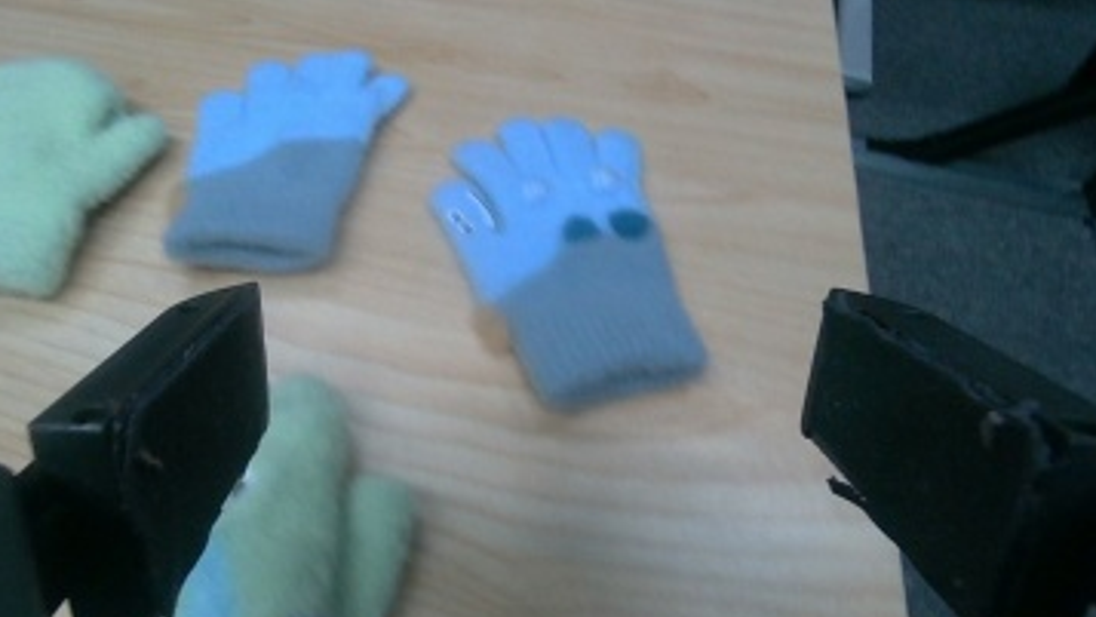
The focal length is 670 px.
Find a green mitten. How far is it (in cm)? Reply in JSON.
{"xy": [47, 145], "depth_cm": 24.9}
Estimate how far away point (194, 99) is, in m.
0.302
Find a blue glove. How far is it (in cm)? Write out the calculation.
Location: (544, 213)
Edge pixels: (474, 289), (655, 231)
Size in the image = sqrt((655 - 474)**2 + (289 - 231)**2) = 190 px
Actual size ~ 6.8 cm
Depth = focal length * actual size / size in the image = 670 * 6.8 / 190 = 24.0 cm
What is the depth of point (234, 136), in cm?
27.4
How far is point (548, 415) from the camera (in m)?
0.208
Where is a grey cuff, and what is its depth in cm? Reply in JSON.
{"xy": [256, 222], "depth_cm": 22.9}
